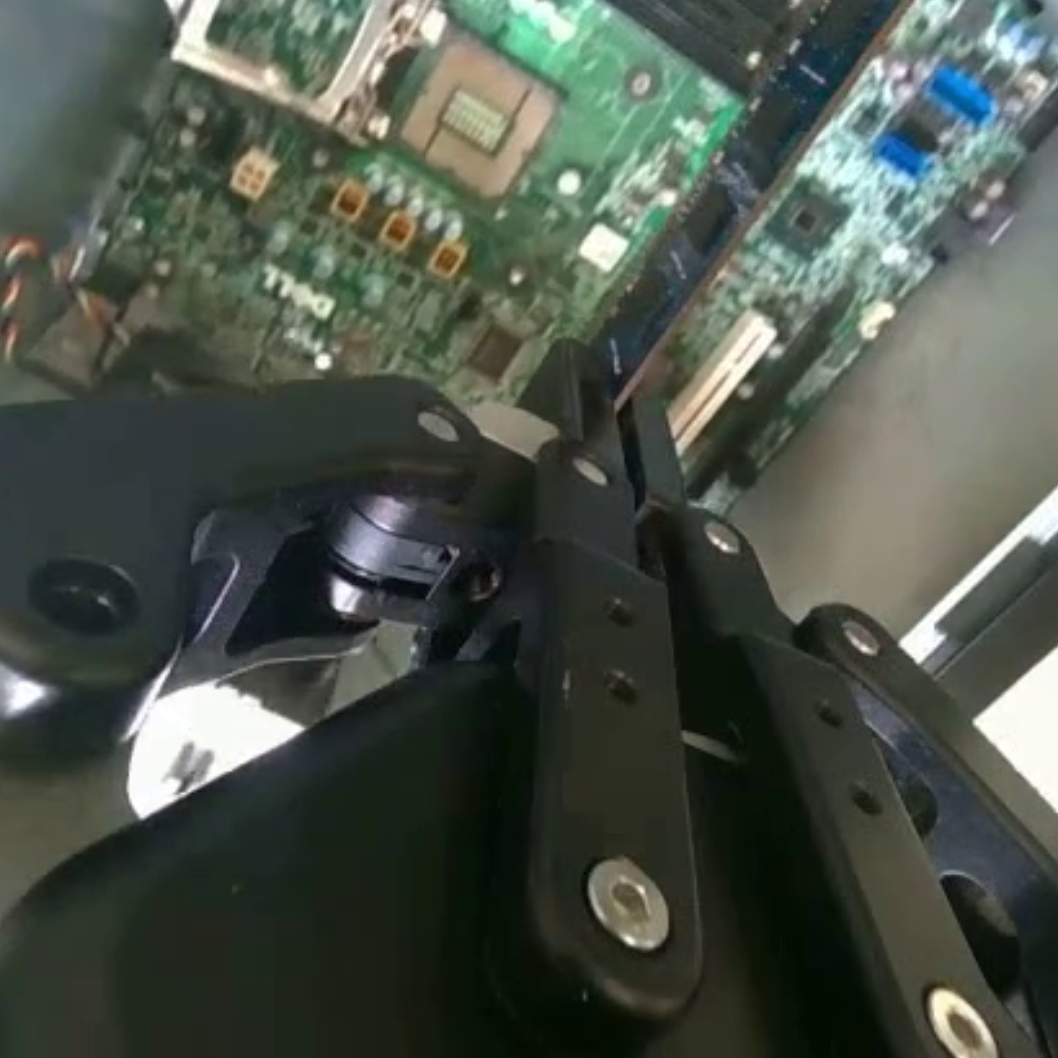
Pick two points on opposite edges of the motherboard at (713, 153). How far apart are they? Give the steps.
Actual size ≈ 26.7 cm
Edges: (170, 55), (1008, 207)
Size in pixels = √((1008 − 170)² + (207 − 55)²) = 852 px
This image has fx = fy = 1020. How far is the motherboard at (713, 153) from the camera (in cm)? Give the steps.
Distance = focal length × actual size / size in pixels = 1020 × 26.7 / 852 = 32.0 cm
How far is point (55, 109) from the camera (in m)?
0.261
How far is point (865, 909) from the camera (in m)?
0.069
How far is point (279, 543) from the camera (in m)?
0.099
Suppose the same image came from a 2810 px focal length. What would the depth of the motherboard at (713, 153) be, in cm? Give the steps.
Distance = focal length × actual size / size in pixels = 2810 × 26.7 / 852 = 88.1 cm
